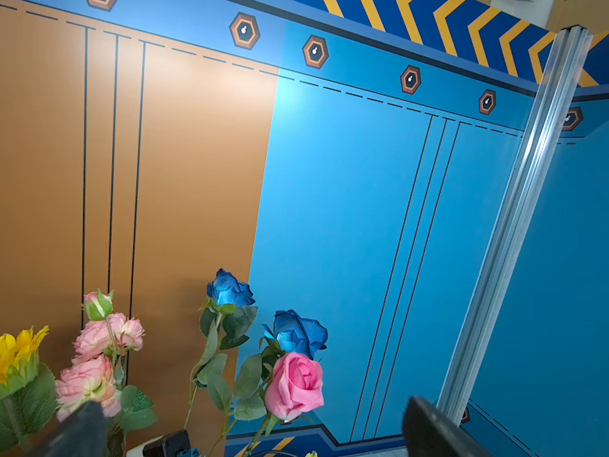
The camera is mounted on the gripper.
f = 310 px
**I'm wondering how far the surface at (576, 424) is from the surface at (593, 378). Round it.**
0.09 meters

**Is the surface at (265, 179) farther from the camera than the surface at (576, 424)?**
no

**Range to the surface at (389, 232)? Round it.**
0.67 meters

**Out of the surface at (177, 153) and the surface at (593, 378), which one is the farther away?**
the surface at (593, 378)

**Which is the more distant of the surface at (544, 205) and the surface at (29, 64)?**
the surface at (544, 205)

**What is the true 3D distance from the surface at (177, 153) to the surface at (29, 64)? Round it.**
0.21 meters

